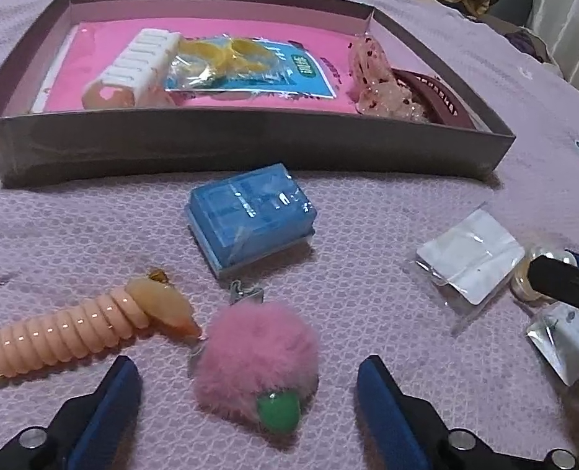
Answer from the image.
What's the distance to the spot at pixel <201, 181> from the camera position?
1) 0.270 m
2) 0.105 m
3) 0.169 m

3

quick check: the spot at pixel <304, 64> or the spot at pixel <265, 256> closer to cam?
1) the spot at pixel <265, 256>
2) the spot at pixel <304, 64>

1

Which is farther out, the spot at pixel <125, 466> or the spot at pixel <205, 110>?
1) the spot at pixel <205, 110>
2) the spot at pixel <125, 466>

1

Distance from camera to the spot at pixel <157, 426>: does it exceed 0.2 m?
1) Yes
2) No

2

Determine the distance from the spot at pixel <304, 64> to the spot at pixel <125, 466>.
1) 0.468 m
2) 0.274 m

2

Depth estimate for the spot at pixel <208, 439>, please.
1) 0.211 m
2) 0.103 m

2

